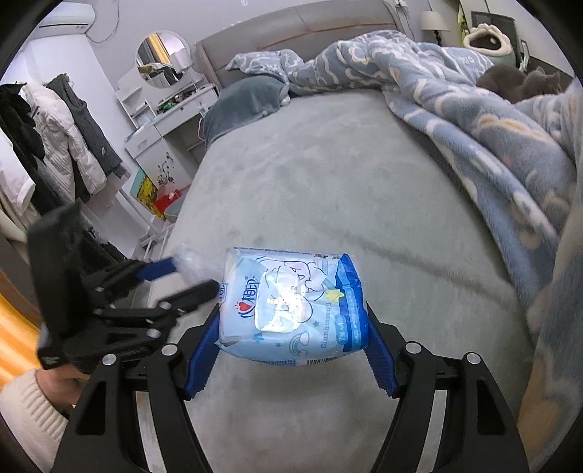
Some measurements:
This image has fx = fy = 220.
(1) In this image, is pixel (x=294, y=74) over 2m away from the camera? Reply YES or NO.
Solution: NO.
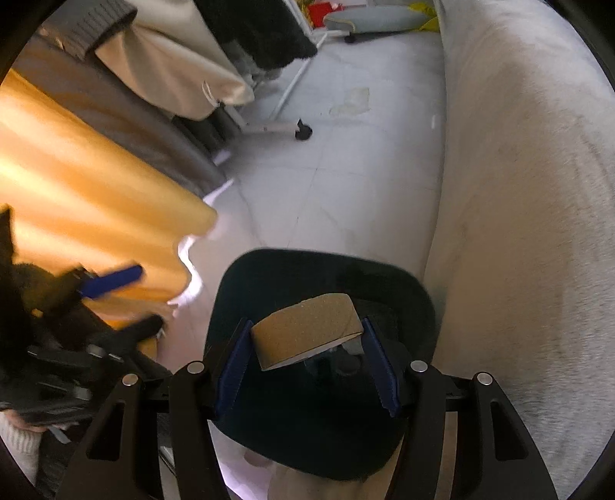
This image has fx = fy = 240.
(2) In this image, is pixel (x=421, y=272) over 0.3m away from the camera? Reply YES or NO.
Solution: YES.
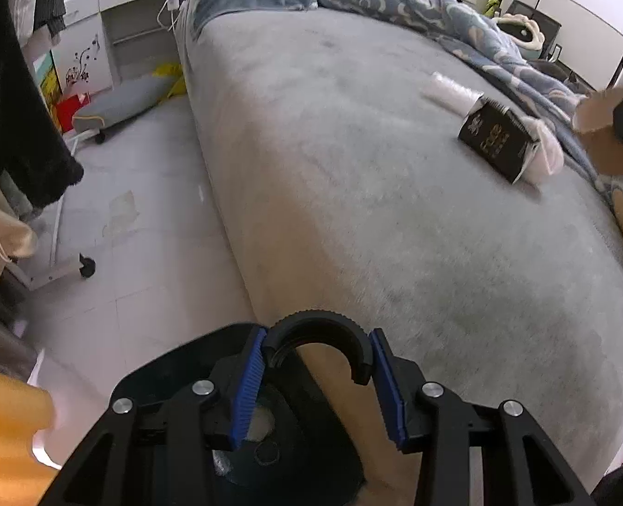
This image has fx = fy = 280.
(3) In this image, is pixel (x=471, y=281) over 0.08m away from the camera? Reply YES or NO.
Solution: YES.
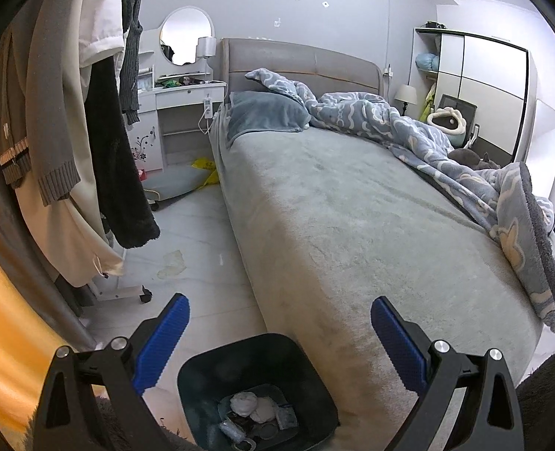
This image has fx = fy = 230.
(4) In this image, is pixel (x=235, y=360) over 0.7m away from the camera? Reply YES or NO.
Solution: NO.
